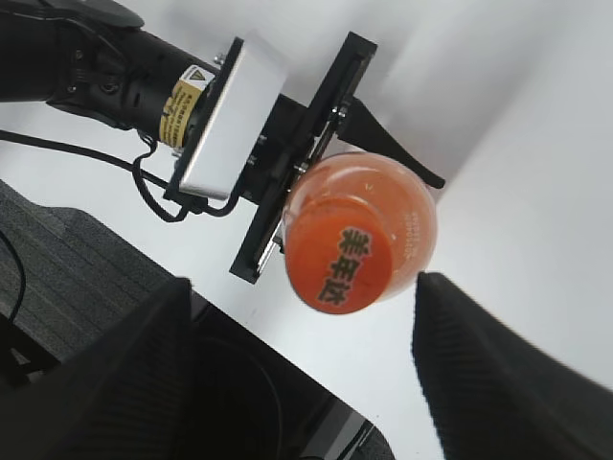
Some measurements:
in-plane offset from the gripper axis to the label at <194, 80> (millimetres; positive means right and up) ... (-58, +31)
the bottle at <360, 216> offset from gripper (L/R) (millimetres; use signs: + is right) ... +16
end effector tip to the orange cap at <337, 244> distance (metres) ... 0.019
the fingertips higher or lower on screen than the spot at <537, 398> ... higher
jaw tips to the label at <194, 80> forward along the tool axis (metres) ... 0.173
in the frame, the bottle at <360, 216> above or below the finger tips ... above
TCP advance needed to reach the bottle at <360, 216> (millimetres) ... 15
